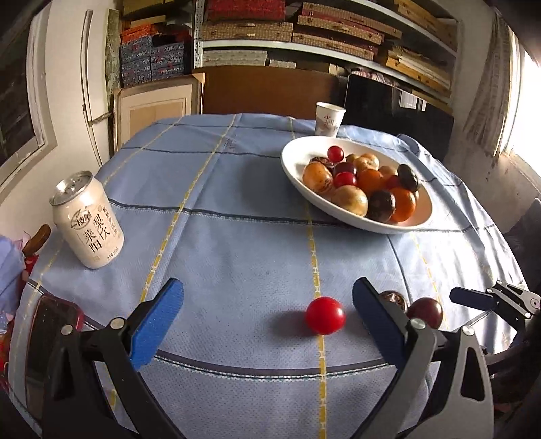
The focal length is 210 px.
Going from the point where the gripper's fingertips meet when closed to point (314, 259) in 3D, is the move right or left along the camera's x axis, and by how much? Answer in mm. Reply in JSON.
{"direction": "right", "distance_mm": 48}

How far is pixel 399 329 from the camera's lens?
62 mm

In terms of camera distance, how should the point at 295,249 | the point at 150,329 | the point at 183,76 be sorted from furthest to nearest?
the point at 183,76
the point at 295,249
the point at 150,329

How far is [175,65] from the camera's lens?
0.962 metres

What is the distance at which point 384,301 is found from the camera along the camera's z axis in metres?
0.081

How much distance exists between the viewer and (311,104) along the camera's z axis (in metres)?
1.112

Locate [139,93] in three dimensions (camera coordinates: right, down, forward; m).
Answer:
(-0.804, -0.815, 0.935)

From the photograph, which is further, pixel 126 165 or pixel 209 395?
pixel 126 165

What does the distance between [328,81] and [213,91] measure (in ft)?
2.303

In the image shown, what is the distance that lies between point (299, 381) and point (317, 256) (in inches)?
4.88

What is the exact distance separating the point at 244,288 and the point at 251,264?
0.087 ft

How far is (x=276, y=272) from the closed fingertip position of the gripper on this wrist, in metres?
0.063

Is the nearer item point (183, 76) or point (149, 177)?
point (149, 177)

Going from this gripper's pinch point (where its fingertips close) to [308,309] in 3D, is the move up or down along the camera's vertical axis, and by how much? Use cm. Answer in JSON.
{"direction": "down", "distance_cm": 3.2}

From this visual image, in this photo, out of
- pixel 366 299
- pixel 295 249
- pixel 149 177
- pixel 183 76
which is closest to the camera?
pixel 366 299

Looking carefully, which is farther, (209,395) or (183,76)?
(183,76)

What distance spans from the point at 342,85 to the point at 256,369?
1387 mm

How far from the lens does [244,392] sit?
110 mm

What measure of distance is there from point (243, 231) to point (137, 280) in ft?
0.405

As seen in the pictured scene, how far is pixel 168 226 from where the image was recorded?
220 millimetres

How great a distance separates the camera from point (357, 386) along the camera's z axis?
0.113 metres

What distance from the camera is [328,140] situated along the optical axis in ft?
1.219

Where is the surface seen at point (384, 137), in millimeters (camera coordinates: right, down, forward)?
(374, -274, 549)

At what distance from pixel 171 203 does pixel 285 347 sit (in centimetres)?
21.5

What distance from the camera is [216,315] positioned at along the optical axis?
15.6 cm

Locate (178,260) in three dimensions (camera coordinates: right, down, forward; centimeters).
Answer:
(-8.8, 3.7, 19.0)

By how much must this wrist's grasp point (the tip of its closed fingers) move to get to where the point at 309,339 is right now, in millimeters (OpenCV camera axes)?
(34, 59, 15)
